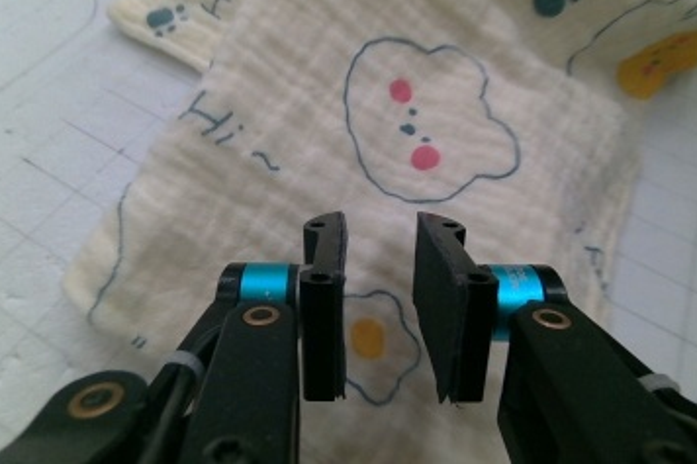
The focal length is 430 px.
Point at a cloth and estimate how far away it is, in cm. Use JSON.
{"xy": [382, 106], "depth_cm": 15.3}
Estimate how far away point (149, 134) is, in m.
0.154
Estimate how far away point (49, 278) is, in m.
0.125
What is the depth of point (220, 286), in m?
0.081
